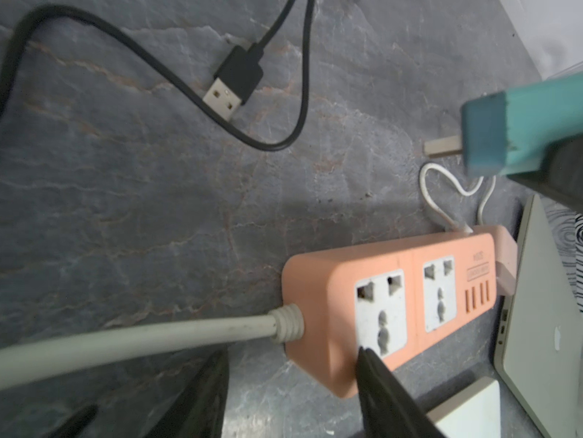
[request] How far does the hand need to go straight ahead to be even with the teal charger block?
[reply] Looks like 39 mm.
[request] I want to point straight at the peach power strip. In my camera view, up or down?
[reply] Up, in the camera frame.
[request] lateral/vertical alignment correction for the teal charger block
[reply] 88 mm right and 78 mm up to line up with the teal charger block.
[request] Where does the peach power strip sit, left or right, with respect to the gripper?
[reply] I'm going with right.
[request] How far is the peach power strip beyond where the jaws currently end, along the gripper axis?
[reply] Roughly 13 mm ahead of the tips.
